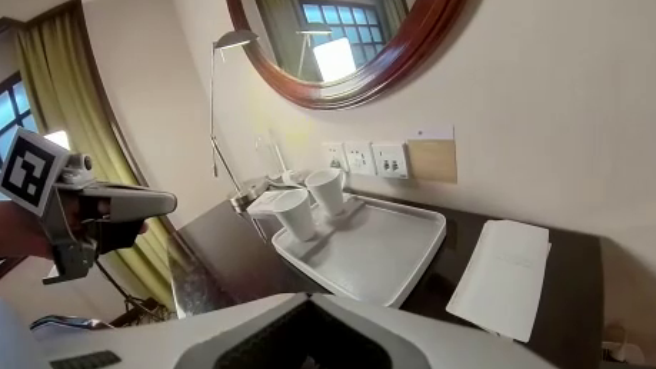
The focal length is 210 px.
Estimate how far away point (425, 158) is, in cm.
42.0
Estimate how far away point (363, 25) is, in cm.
36.2
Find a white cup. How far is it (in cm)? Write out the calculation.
Pixel: (297, 210)
Edge pixels: (288, 190), (297, 239)
Size in the image = √((297 - 288)² + (239 - 190)²) = 50 px
Real size ≈ 11.0 cm
Depth = focal length × real size / size in the image = 210 × 11.0 / 50 = 46.2 cm
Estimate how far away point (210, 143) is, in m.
1.362
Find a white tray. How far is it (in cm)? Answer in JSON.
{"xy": [370, 253], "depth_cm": 37.0}
